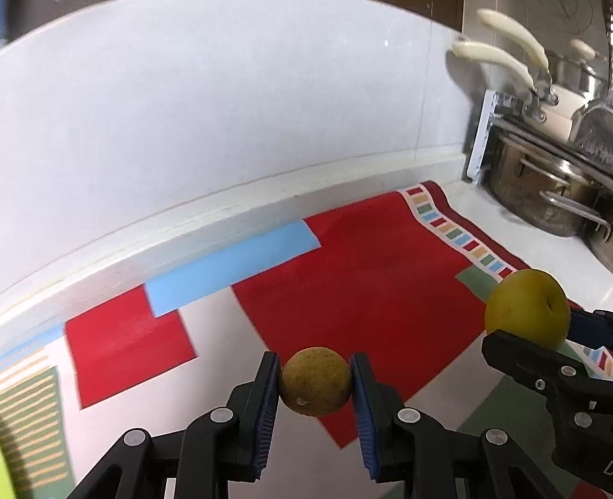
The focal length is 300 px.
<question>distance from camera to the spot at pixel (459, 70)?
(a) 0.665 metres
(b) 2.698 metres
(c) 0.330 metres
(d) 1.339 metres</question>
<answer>(c)</answer>
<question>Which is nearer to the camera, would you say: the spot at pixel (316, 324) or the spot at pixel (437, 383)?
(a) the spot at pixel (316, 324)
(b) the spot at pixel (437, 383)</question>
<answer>(b)</answer>
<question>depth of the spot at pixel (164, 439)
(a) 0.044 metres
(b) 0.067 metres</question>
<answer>(b)</answer>
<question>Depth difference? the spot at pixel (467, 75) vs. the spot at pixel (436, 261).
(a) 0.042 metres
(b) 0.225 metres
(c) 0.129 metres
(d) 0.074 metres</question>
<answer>(d)</answer>
